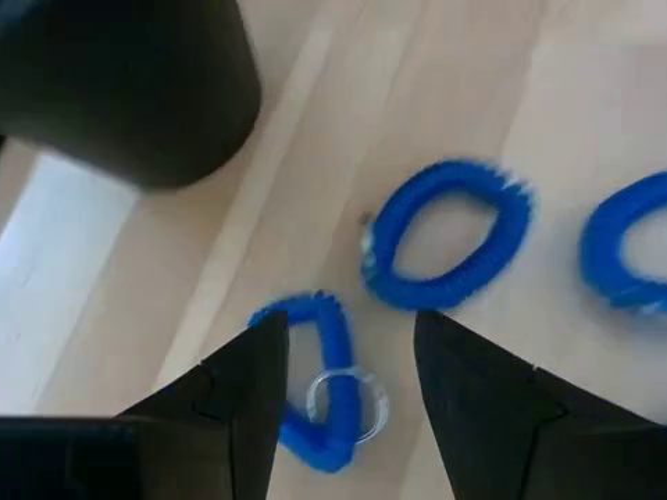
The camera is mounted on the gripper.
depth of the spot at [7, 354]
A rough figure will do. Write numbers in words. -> eighteen centimetres
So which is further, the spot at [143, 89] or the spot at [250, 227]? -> the spot at [250, 227]
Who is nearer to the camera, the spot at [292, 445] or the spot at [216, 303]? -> the spot at [292, 445]
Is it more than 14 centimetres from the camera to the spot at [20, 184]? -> yes
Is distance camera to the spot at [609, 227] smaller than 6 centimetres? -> no
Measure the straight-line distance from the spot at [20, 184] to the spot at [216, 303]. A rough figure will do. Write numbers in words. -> thirteen centimetres
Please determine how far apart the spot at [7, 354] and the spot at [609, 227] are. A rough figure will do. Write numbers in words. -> twenty-three centimetres
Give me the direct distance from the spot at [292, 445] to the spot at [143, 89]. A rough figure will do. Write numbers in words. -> twelve centimetres
